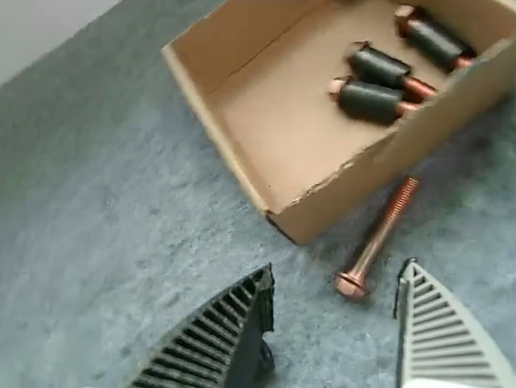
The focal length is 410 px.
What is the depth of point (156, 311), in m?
0.257
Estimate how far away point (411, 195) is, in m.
0.222
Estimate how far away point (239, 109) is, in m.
0.293
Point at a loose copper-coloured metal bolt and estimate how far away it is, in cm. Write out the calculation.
Position in the image: (376, 233)
Endpoints: (344, 295), (417, 188)
Apparent size = √((417 - 344)² + (295 - 188)²) = 130 px
Actual size ≈ 7.1 cm
Distance = focal length × actual size / apparent size = 410 × 7.1 / 130 = 22.4 cm
